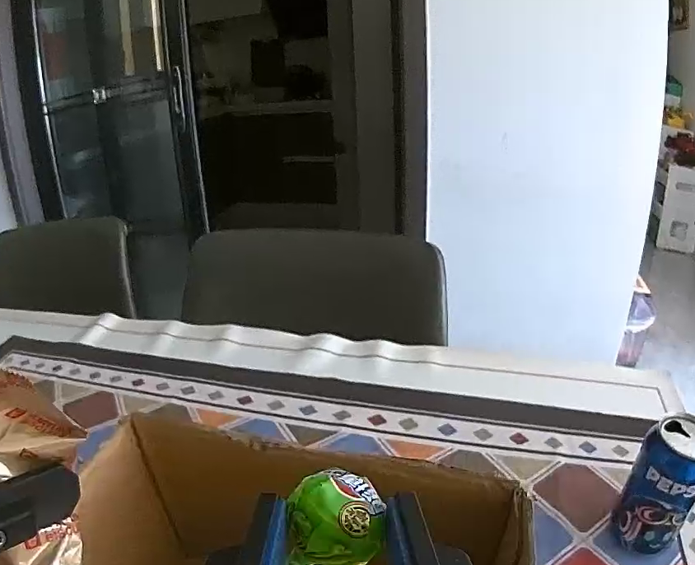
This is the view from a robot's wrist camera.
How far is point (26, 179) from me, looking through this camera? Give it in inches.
65.6 in
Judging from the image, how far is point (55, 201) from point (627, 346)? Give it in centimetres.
218.7 cm
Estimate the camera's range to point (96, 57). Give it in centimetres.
147.9 cm
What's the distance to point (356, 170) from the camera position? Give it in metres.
1.559 m
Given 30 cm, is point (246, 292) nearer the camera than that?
No
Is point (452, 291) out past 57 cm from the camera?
Yes
